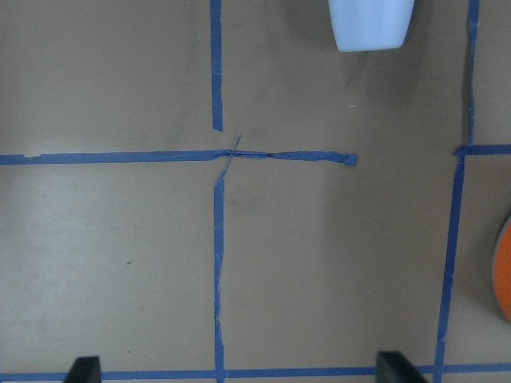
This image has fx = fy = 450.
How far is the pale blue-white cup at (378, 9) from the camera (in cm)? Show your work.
Physical size ≈ 6.5 cm
Endpoints: (329, 9), (412, 9)
Size in pixels = 412 - 329 = 83 px
Distance from the camera = focal length × physical size / size in pixels = 450 × 6.5 / 83 = 35.2 cm
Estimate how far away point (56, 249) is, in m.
0.460
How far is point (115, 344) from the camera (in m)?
0.481
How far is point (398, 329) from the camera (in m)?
0.477
